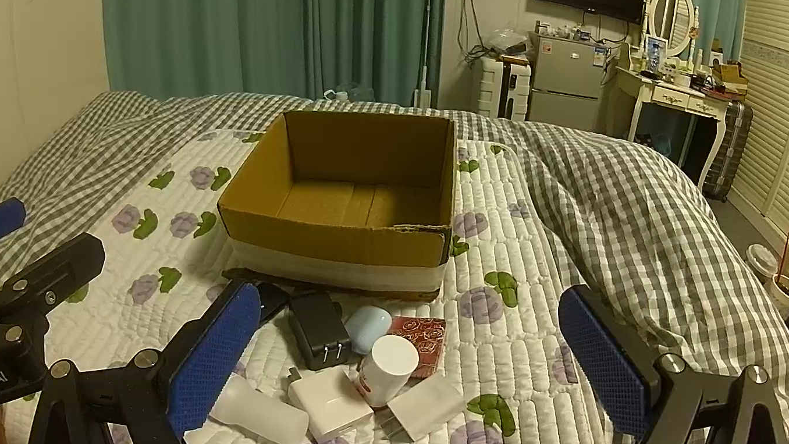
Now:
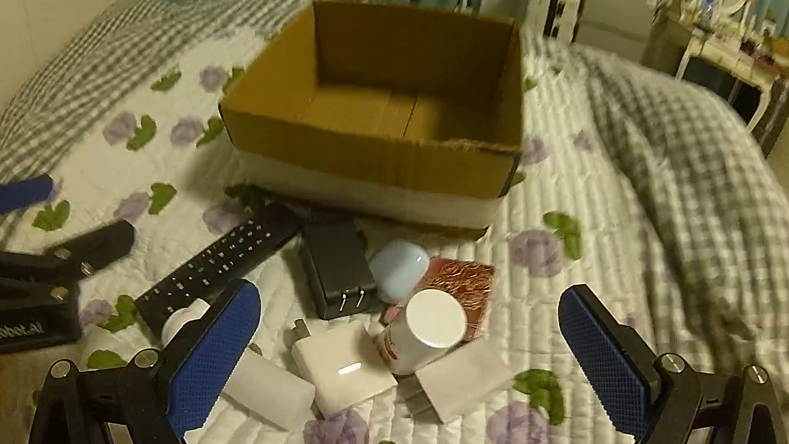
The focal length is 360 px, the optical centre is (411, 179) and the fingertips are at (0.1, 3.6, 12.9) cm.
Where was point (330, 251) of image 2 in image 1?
[312, 315]
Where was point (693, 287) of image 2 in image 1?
[619, 313]
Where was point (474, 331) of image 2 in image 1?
[432, 369]
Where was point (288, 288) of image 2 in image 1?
[281, 348]
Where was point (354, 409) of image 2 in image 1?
[341, 436]
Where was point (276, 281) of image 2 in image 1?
[270, 343]
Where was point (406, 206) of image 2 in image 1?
[368, 279]
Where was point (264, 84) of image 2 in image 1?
[249, 187]
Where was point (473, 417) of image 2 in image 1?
[438, 435]
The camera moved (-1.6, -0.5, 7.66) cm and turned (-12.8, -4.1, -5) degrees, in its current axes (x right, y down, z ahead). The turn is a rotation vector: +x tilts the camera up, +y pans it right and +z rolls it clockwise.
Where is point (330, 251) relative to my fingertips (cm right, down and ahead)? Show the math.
In image 1: (312, 315)
Lens distortion: too large to triangulate
Depth by eye ~ 24.2 cm
Right of the camera ~ -5.6 cm
Down from the camera ~ 5.0 cm
Offset = (right, down, depth) - fingertips = (-5.6, 5.0, 24.2) - (0.1, 3.6, 12.9) = (-5.7, 1.4, 11.3) cm
Between the fingers? no
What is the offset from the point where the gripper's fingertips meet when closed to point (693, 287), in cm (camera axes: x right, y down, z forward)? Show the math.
In image 1: (619, 313)
Lens distortion: too large to triangulate
Depth by eye ~ 20.9 cm
Right of the camera ~ 22.2 cm
Down from the camera ~ 8.5 cm
Offset = (right, down, depth) - fingertips = (22.2, 8.5, 20.9) - (0.1, 3.6, 12.9) = (22.1, 4.9, 8.0) cm
Between the fingers? no
